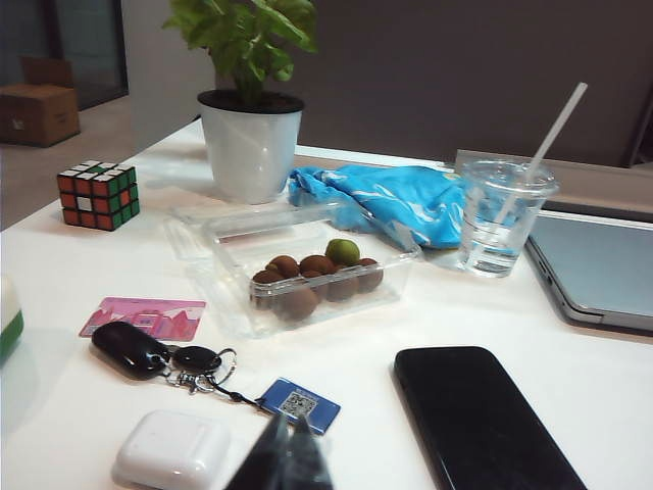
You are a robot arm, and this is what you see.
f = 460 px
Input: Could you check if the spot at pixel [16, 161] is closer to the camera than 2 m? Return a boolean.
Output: False
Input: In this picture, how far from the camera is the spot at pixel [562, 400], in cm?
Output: 34.3 cm.
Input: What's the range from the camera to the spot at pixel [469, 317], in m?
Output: 0.427 m.
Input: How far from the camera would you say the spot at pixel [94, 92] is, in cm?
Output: 349.6 cm.
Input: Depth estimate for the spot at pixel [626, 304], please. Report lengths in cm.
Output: 43.3 cm.
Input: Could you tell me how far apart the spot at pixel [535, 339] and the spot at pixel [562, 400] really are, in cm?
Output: 7.3 cm.
